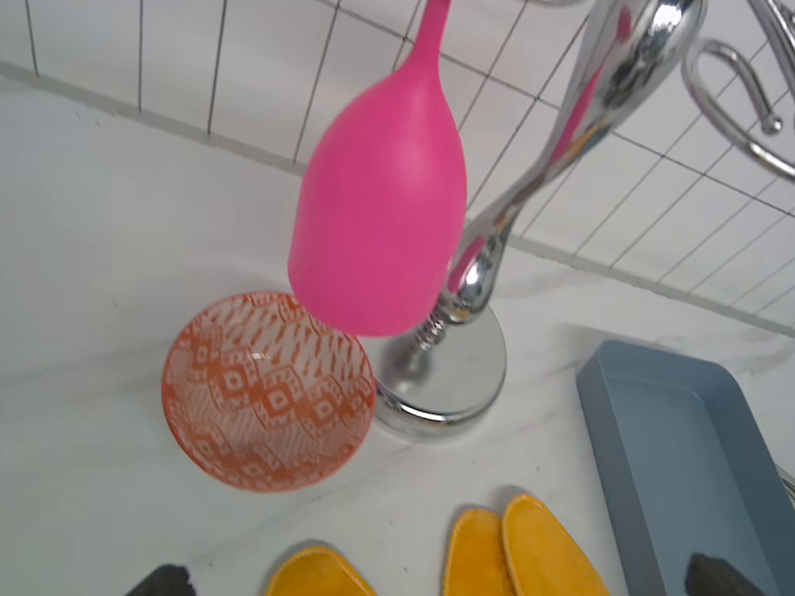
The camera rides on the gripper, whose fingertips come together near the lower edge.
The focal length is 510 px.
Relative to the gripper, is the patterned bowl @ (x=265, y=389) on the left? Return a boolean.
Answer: true
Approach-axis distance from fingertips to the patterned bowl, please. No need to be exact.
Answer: I'd say 199 mm.
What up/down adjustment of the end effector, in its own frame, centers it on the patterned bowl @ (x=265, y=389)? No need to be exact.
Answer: Move 108 mm down.
